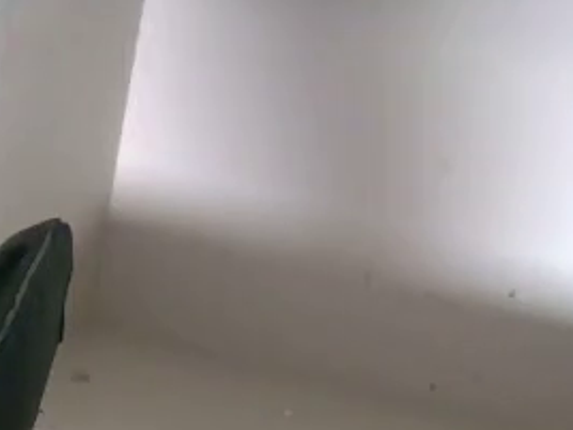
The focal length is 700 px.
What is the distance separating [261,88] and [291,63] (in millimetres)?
20

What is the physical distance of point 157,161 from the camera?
375mm

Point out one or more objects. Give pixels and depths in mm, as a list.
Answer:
- drawer (507, 71): 346 mm

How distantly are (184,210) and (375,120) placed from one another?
11.0 cm

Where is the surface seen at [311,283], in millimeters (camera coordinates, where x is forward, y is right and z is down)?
(371, 13, 37)

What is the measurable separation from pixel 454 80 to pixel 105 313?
22.2 cm

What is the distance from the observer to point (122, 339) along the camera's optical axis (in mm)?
370

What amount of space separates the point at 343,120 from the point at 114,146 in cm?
12.1

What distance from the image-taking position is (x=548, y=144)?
13.74 inches

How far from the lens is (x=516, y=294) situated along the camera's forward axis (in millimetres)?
359

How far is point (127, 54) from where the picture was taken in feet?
1.18

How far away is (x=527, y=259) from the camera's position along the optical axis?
0.36 m

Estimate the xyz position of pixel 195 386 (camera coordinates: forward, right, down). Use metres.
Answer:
(0.324, -0.043, 0.081)

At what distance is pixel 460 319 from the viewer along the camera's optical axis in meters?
0.36

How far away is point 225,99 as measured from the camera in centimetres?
36.7
